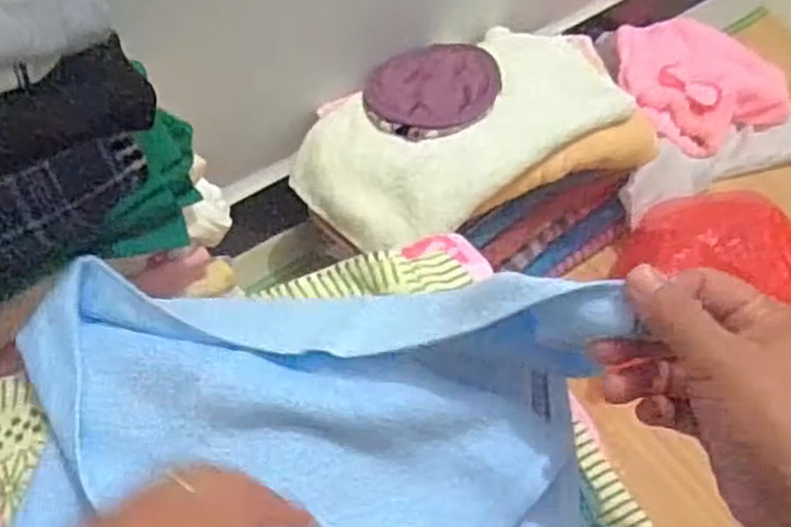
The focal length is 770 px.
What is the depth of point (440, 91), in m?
0.78
